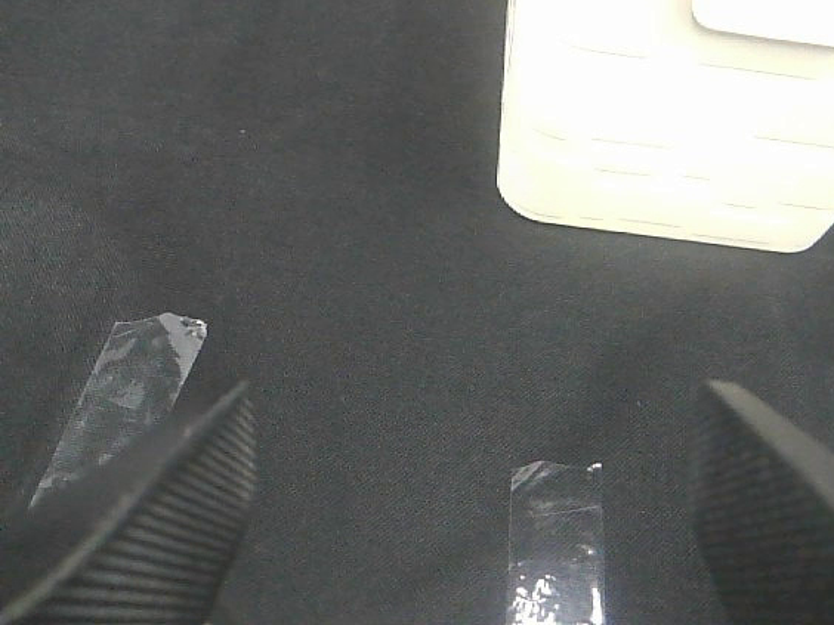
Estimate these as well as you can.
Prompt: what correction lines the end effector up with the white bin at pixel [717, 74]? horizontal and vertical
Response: Roughly 0.122 meters right and 0.022 meters up.

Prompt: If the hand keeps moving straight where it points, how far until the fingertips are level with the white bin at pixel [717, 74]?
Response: 0.258 meters forward.

